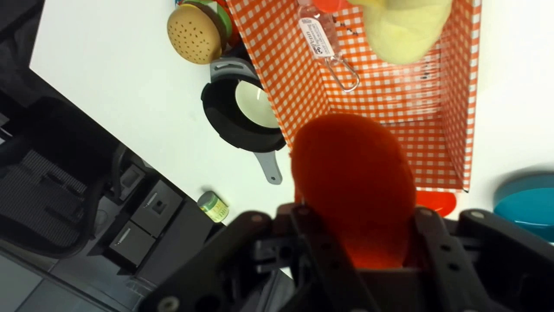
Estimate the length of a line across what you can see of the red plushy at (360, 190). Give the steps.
Actual size ≈ 5.0 cm
Opposite edges: (296, 197), (415, 185)
Size in pixels = √((415 - 296)² + (197 - 185)²) = 120 px
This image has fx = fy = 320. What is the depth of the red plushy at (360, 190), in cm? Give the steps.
Distance from the camera = focal length · actual size / size in pixels = 320 · 5.0 / 120 = 13.3 cm
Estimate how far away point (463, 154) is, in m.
0.299
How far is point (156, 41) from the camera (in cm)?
45.6
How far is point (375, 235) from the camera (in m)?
0.119
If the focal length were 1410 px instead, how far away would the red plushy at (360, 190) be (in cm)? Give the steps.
Distance from the camera = focal length · actual size / size in pixels = 1410 · 5.0 / 120 = 58.8 cm
